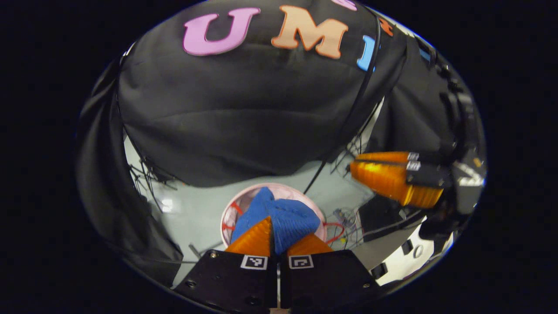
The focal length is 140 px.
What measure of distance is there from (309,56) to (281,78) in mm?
162

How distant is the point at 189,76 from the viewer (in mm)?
363

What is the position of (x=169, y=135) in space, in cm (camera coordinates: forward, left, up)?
(52.0, 52.6, 12.3)

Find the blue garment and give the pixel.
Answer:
[285,217]

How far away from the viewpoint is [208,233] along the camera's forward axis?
0.843 m

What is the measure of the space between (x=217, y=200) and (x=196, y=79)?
3.273ft

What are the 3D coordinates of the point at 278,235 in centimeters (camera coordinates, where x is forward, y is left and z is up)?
(10.1, -0.1, -7.4)

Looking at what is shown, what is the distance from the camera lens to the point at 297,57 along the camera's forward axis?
0.394 meters

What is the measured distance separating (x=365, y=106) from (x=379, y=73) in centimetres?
22.5

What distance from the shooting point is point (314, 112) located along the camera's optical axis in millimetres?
627

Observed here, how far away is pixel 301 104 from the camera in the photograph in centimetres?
57.9

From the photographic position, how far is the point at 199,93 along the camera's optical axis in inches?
17.04

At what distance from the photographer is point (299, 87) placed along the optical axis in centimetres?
50.7

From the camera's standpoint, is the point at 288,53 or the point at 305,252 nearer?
the point at 305,252

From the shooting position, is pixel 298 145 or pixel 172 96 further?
pixel 298 145

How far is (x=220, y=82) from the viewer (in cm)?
42.4

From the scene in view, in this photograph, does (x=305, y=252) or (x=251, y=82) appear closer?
(x=305, y=252)

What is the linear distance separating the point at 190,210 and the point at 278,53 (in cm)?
130.1
